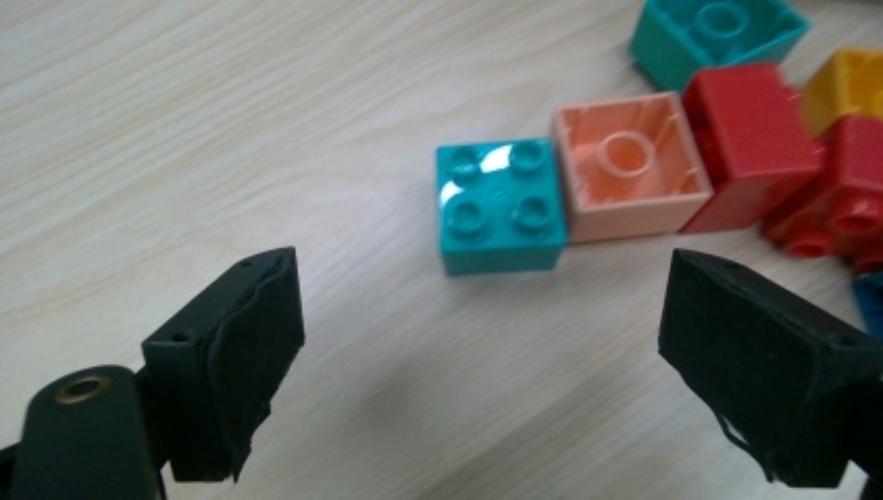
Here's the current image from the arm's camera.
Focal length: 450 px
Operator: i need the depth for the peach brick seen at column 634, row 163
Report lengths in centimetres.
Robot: Around 11.8 cm
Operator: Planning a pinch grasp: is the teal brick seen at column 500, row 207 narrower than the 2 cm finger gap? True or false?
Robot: False
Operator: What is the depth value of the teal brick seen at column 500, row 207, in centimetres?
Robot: Around 11.7 cm
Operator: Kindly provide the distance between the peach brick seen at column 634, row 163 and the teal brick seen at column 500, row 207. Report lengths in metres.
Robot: Around 0.037 m
